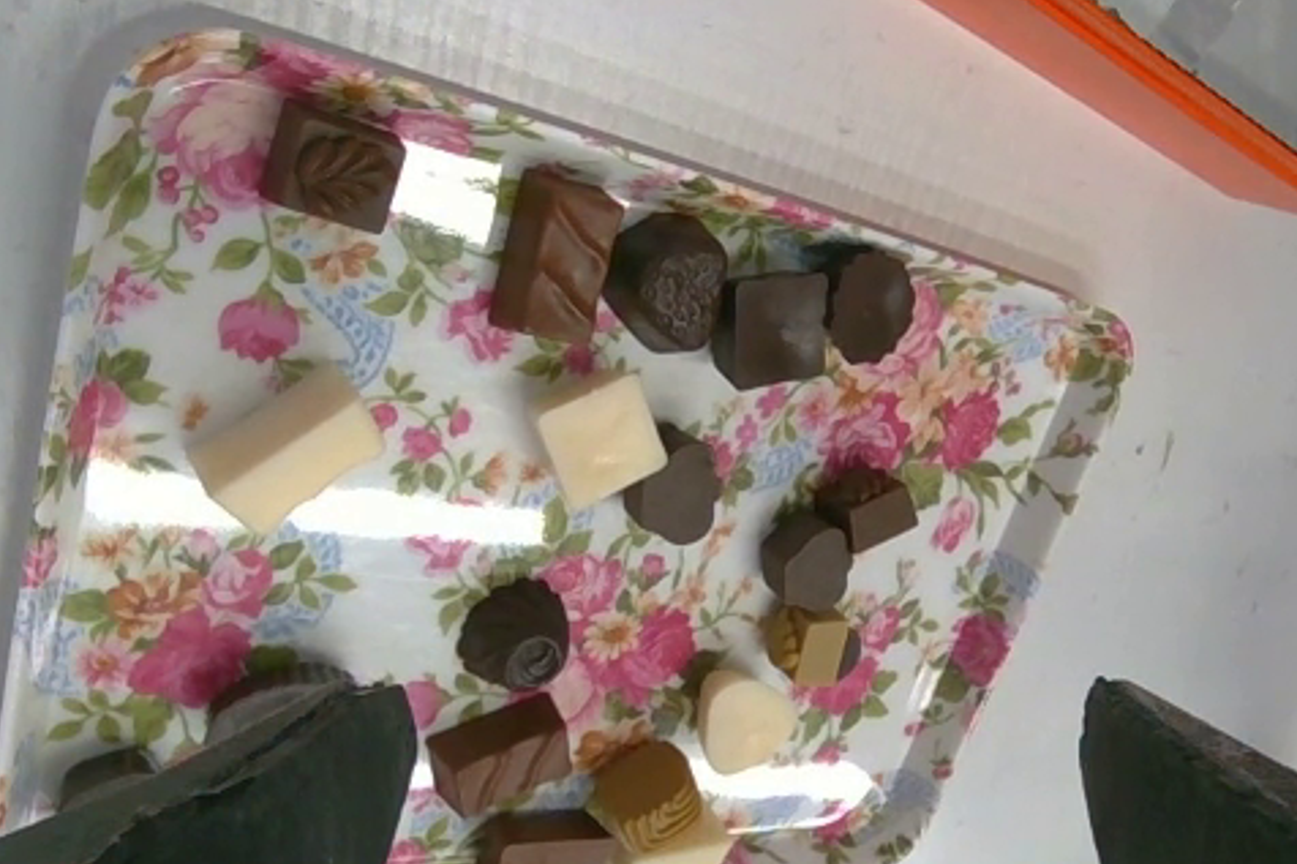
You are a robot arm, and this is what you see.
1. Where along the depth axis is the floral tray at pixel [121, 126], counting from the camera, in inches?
8.2in.
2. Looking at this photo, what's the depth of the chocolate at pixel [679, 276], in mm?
276mm.
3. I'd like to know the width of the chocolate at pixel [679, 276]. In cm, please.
2.6cm.
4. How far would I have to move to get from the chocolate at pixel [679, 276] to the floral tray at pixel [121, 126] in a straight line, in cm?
11.8cm.
